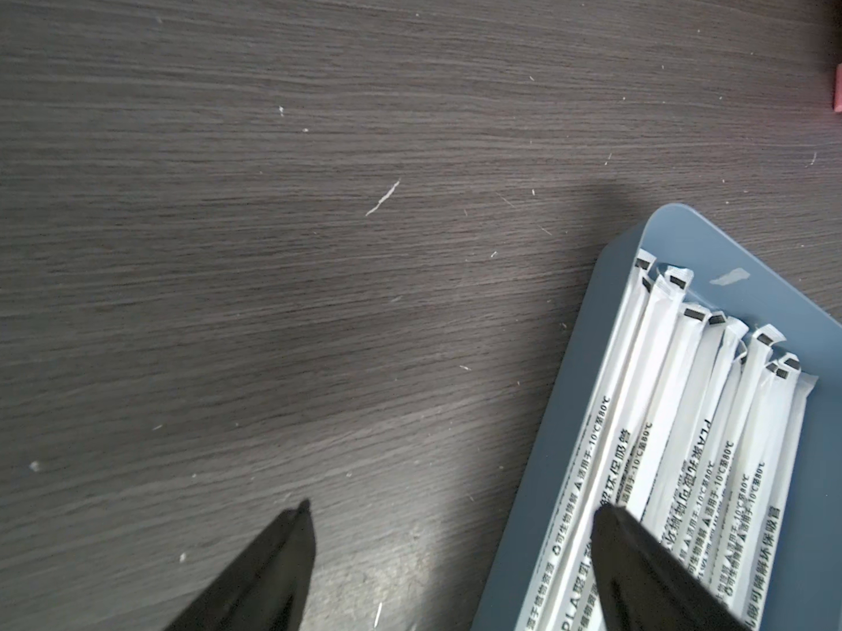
[INFO] sideways move to the blue-grey storage box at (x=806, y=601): 19.8 centimeters right
[INFO] Up/down (gripper camera) from the gripper axis to the blue-grey storage box: down
